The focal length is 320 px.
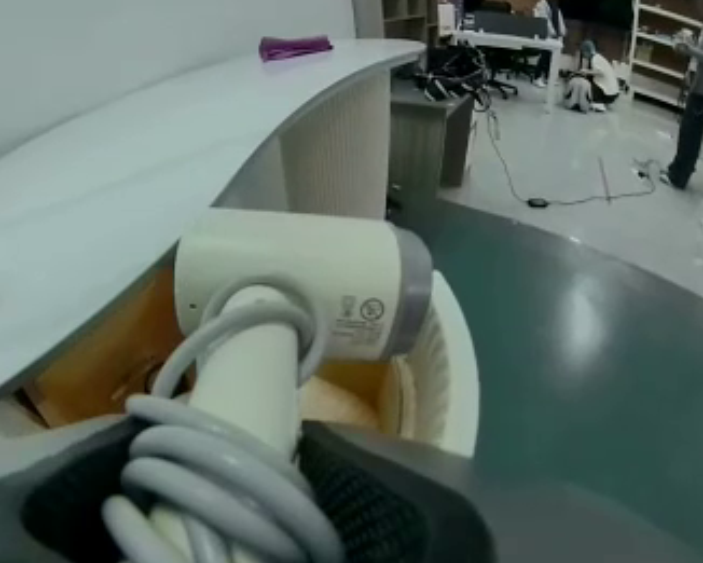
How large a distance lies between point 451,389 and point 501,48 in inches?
196.76

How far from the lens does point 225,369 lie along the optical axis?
9.3 centimetres

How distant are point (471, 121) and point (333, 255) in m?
2.10

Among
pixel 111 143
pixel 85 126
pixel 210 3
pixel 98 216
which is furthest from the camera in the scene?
pixel 210 3

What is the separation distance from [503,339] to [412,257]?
1064mm

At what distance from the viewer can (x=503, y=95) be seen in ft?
13.52

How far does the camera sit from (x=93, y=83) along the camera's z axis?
1.562 feet

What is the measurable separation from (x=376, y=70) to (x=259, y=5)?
2.185 feet

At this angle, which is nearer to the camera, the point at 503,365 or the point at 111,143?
the point at 111,143

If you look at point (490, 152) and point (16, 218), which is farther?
point (490, 152)

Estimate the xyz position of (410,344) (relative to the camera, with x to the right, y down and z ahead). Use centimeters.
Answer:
(2.6, 2.7, 14.8)

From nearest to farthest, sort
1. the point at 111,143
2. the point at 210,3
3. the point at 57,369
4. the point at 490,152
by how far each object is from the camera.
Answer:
1. the point at 57,369
2. the point at 111,143
3. the point at 210,3
4. the point at 490,152

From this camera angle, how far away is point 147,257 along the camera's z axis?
0.14 metres

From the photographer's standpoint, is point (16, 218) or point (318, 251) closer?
point (318, 251)

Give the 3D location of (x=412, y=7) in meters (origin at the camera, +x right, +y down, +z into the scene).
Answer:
(0.445, -1.434, 1.507)

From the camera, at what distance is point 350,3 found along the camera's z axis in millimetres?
1214

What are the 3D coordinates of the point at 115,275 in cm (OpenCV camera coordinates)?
(-11.7, -0.2, 13.4)

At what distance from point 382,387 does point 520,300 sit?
3.531 feet

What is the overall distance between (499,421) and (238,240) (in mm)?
959

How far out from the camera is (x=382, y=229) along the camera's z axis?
0.476 feet

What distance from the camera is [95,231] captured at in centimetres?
16.2

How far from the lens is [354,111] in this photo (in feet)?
2.18

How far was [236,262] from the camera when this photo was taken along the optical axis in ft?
0.39
